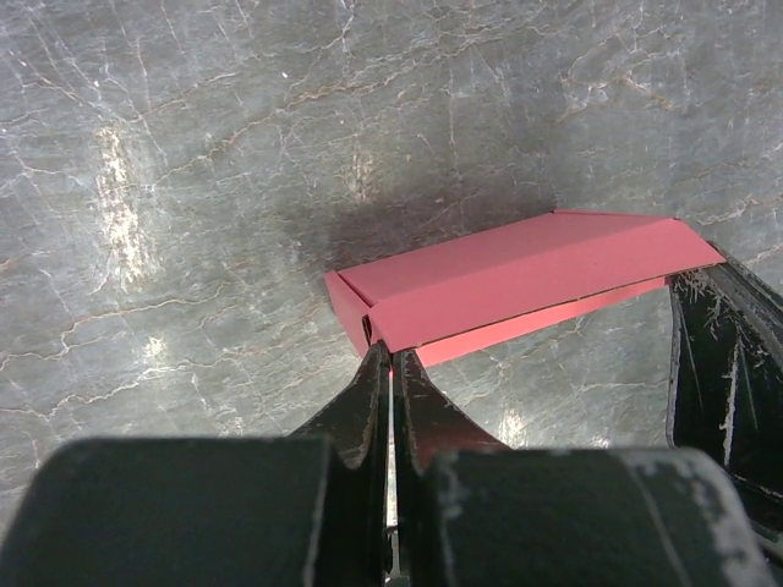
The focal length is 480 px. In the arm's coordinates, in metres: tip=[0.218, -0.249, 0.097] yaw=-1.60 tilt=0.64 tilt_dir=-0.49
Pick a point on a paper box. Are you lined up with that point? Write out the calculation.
Paper box: at (453, 299)
Spot straight below the gripper: (351, 305)
Gap right in the picture: about 0.024 m
Gap up in the picture: about 0.014 m
Picture right, in the arm's axes = (cos(yaw), sin(yaw)) = (cos(-1.60), sin(-1.60)) = (-0.029, -1.000)
Picture up, in the arm's axes = (-sin(yaw), cos(yaw)) = (1.000, -0.029)
Move = gap right * picture right + gap up * picture up = 0.024 * (-0.029, -1.000) + 0.014 * (1.000, -0.029) = (0.013, -0.024) m
New position = tip + move = (0.218, -0.249) + (0.013, -0.024) = (0.231, -0.273) m
Length of the move = sqrt(0.013^2 + (-0.024)^2) = 0.027 m
Lined up (within 0.02 m)? 0.027 >= 0.02, so no
